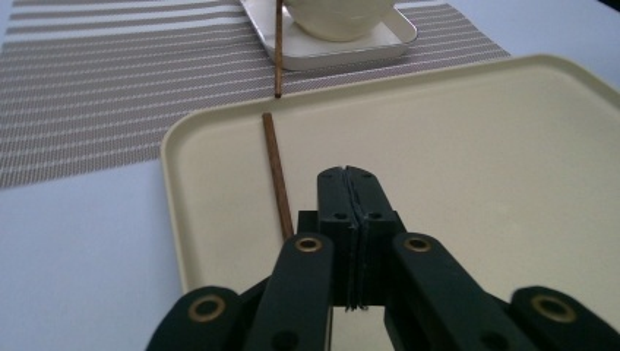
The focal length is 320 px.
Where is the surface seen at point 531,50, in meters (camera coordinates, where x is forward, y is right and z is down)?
(0.342, 0.240, -0.136)

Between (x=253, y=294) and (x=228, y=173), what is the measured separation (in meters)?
0.14

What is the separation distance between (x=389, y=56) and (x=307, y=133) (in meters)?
0.13

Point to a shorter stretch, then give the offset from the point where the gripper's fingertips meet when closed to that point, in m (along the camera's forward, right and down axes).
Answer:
[278,50], offset (0.131, -0.034, -0.104)

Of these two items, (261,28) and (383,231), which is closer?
(383,231)

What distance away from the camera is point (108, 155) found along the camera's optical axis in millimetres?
196

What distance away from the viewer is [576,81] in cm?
30.2

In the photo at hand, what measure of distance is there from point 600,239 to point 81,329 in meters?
0.29

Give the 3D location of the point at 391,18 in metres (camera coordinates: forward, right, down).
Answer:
(0.323, 0.082, -0.161)

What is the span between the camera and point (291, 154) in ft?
0.69

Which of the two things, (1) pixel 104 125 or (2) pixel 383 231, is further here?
(1) pixel 104 125

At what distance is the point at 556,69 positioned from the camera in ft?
1.02

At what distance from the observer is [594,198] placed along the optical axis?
0.22 meters

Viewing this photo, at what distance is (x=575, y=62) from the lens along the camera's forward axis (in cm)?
30.6

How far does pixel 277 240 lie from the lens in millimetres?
171

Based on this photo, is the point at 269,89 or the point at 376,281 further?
the point at 269,89

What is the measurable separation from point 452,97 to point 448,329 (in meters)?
0.26

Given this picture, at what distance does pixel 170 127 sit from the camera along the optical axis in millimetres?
215
